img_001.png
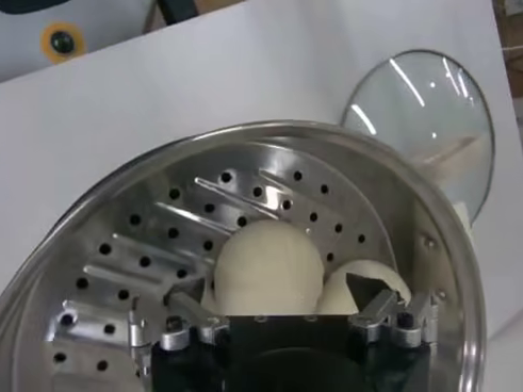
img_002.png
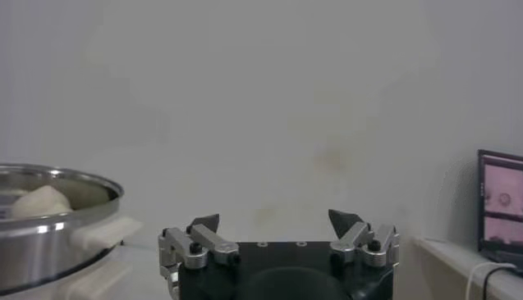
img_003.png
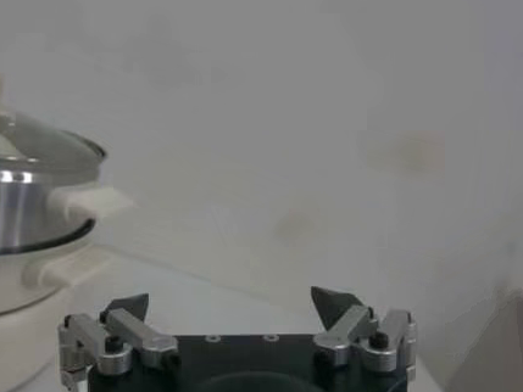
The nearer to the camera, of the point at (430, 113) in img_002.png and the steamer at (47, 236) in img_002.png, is the steamer at (47, 236) in img_002.png.
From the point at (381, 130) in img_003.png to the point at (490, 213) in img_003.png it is 230 millimetres.
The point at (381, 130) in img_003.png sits 690 millimetres from the camera.
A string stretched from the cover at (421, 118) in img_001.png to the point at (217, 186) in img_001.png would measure 365 millimetres.
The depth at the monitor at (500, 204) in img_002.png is 642 millimetres.
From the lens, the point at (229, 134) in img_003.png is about 692 millimetres away.
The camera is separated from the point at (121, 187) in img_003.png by 702 millimetres.
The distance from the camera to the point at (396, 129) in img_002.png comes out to 706 millimetres.
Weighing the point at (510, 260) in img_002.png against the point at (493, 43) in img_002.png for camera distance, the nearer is the point at (510, 260) in img_002.png.
